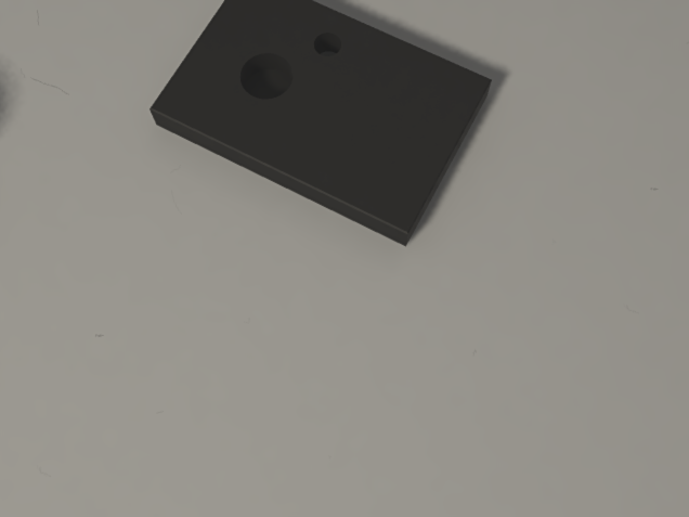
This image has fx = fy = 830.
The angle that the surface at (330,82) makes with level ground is 0 deg.
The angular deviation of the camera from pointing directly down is 20 deg.
